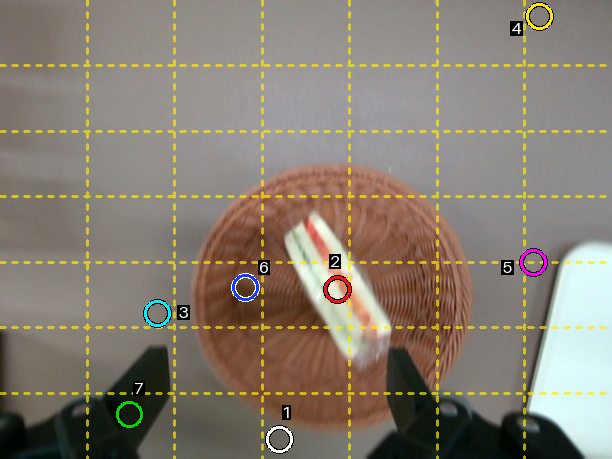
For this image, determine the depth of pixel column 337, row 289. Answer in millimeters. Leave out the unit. 343
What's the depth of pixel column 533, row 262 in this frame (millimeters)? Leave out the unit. 433
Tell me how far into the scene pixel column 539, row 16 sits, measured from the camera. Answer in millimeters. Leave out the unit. 393
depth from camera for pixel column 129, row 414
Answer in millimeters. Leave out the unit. 116
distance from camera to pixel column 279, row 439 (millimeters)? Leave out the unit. 477
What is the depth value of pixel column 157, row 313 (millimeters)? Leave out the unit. 454
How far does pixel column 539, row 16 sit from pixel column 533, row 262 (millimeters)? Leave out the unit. 268
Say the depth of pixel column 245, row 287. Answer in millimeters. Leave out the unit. 433
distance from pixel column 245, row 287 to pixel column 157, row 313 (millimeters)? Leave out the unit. 119
